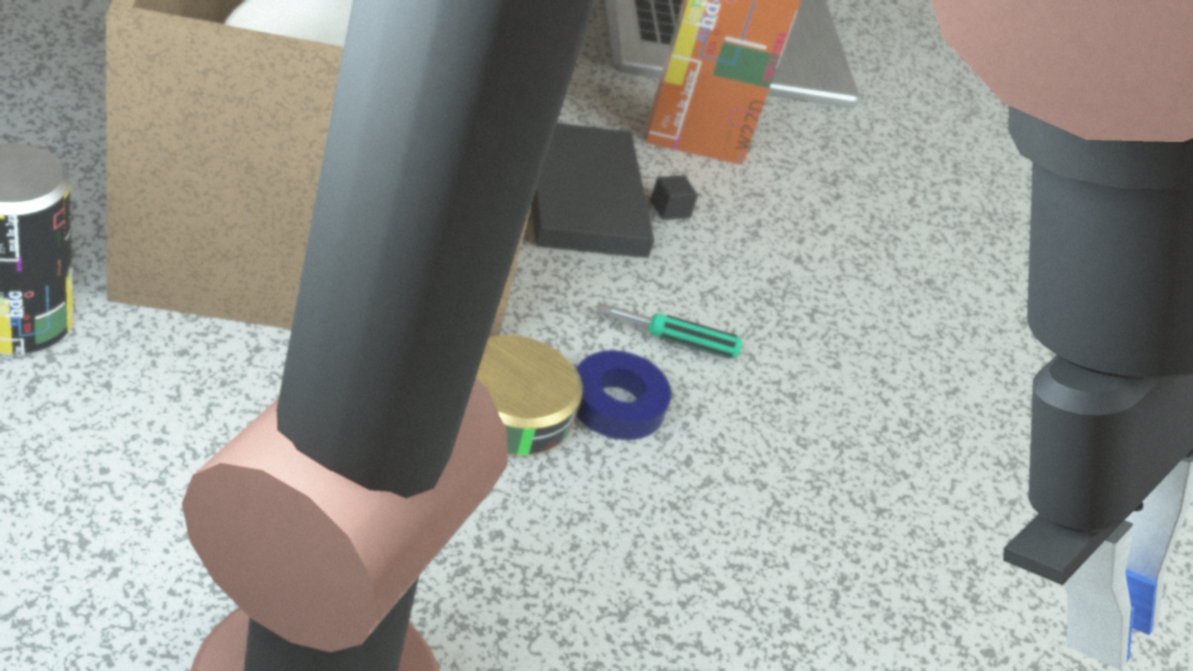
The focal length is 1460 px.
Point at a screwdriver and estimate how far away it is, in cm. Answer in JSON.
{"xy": [681, 332], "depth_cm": 105.5}
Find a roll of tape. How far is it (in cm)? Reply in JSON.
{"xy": [629, 379], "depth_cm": 101.2}
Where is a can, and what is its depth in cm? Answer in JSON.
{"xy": [530, 391], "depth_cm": 94.7}
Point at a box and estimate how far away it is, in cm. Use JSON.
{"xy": [592, 194], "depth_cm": 114.4}
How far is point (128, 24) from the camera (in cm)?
83.2
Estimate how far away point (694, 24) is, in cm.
117.1
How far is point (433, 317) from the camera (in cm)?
53.2
